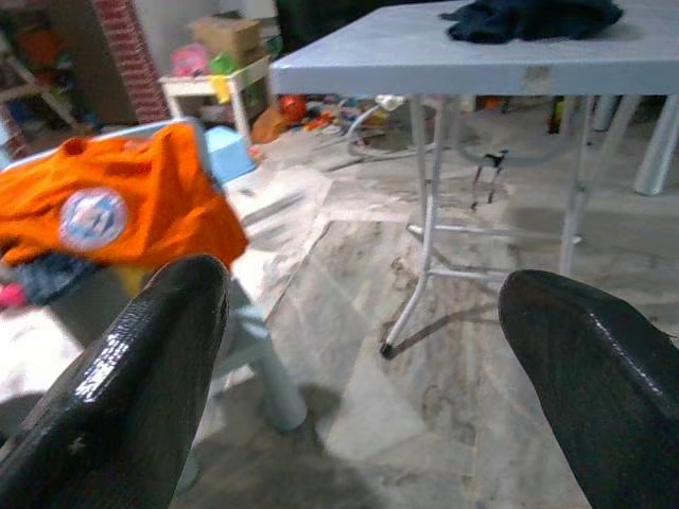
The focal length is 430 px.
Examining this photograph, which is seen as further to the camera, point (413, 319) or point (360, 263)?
point (360, 263)

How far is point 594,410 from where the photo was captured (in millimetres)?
69

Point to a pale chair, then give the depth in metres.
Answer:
(249, 351), 0.803 metres

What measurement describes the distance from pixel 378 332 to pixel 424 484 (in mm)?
410

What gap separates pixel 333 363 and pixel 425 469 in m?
0.342

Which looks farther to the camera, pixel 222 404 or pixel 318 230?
pixel 318 230

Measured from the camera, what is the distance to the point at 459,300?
1232 millimetres

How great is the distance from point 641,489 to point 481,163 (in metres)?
1.076

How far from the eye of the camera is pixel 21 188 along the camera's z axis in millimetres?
579

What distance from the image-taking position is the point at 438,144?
1.068 meters

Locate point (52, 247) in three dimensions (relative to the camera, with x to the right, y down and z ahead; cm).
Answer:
(-35.0, -1.0, 52.4)

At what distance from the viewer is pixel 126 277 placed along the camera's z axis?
53.3 cm

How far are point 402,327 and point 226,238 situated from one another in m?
0.619

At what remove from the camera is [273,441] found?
0.948 meters

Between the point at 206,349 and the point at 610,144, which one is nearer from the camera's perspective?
the point at 206,349

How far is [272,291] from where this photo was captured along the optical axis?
4.517 feet

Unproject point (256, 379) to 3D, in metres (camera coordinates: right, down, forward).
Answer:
(-0.214, 0.313, 1.096)

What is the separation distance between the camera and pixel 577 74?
53.7cm
